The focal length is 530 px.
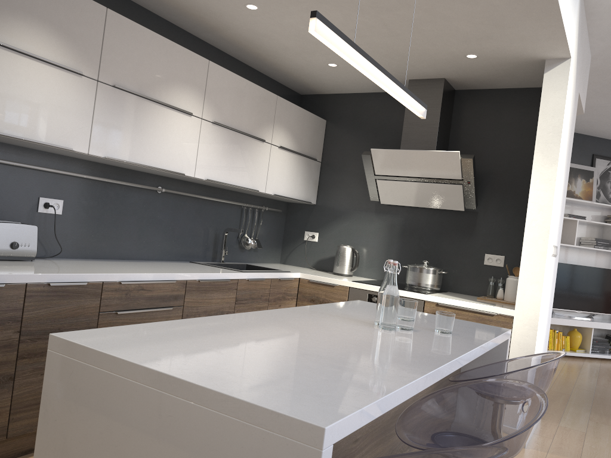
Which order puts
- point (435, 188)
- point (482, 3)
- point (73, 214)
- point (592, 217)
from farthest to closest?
point (592, 217) > point (435, 188) > point (73, 214) > point (482, 3)

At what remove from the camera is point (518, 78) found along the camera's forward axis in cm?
389

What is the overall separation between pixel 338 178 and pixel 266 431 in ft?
13.1

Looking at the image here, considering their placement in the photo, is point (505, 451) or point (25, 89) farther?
point (25, 89)

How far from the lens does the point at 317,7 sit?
10.2 ft

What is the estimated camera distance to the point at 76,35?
2700 millimetres

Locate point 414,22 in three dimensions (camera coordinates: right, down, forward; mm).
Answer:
(646, -1227, 3139)

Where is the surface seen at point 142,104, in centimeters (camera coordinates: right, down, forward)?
(-96, -73, 310)

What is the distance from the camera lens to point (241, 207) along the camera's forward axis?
178 inches

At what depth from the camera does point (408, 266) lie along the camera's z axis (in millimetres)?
4188

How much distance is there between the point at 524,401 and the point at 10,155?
2686 millimetres

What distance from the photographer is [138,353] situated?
125 centimetres

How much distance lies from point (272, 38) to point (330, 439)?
128 inches

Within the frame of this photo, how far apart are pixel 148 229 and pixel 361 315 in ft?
6.31

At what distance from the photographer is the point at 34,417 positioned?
2.42 m

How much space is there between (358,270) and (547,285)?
1.61 meters

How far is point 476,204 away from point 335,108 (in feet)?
5.30

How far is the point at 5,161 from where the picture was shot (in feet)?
8.96

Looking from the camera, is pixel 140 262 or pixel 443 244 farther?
pixel 443 244

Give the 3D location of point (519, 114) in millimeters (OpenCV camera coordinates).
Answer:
(1650, -886, 4083)

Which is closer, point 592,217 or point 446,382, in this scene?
point 446,382

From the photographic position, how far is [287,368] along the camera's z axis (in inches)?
50.7

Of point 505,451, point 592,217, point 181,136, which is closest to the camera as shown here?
point 505,451
